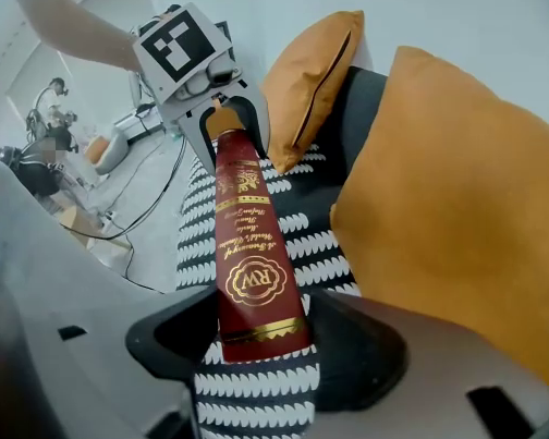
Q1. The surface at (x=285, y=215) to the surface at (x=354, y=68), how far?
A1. 476 mm

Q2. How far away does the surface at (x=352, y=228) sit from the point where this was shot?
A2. 304 mm

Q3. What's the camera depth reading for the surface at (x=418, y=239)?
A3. 155 mm

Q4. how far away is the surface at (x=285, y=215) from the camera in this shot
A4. 435 mm

